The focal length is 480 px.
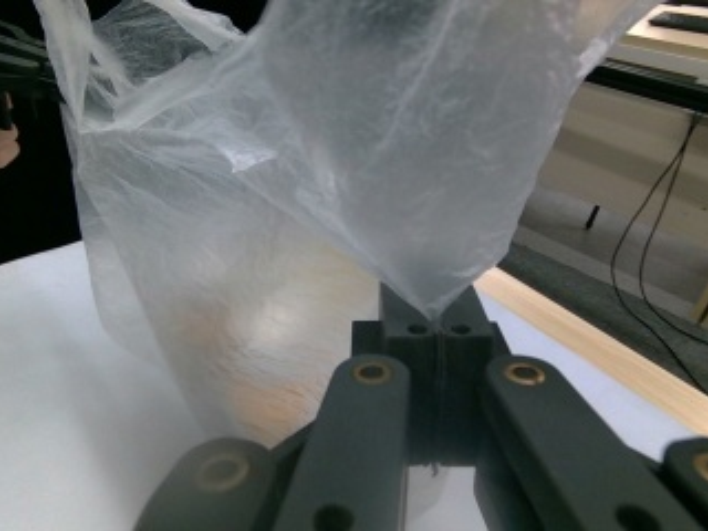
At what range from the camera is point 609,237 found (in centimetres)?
170.6

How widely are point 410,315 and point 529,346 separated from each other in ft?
1.302

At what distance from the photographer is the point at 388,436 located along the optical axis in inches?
2.32

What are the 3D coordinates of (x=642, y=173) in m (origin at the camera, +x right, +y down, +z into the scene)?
(0.800, -0.254, 1.289)

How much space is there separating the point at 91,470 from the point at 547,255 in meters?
1.625

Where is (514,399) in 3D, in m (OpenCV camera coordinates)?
(0.022, 0.018, 0.064)

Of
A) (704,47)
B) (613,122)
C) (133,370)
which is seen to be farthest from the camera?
(613,122)

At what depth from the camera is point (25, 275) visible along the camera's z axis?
53.7cm

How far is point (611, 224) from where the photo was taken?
177.2 cm

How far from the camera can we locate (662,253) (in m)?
1.635

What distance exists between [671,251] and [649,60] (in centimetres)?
87.2

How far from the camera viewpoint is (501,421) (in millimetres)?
64

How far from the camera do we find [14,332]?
1.538 feet

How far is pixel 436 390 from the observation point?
83mm

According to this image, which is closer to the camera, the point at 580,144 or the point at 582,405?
the point at 582,405

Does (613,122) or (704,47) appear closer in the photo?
(704,47)

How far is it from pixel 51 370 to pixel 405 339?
44.9 cm
